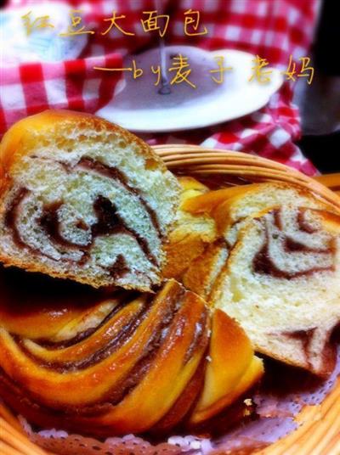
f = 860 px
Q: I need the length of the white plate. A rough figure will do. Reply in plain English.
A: Around 19 cm long.
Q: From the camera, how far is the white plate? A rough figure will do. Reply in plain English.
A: 87 cm from the camera.
